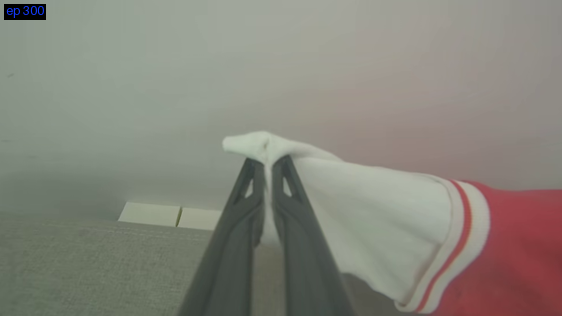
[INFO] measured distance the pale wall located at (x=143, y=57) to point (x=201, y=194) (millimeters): 202
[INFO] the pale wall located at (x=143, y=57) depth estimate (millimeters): 288
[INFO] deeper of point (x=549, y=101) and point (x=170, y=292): point (x=549, y=101)
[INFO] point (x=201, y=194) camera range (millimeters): 409
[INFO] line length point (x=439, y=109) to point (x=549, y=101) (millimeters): 113
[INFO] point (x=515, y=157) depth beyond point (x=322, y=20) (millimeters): 89
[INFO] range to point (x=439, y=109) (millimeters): 299
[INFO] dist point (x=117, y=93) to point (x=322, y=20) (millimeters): 248
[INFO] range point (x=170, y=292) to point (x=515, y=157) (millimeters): 401
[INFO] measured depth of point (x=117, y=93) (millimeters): 323
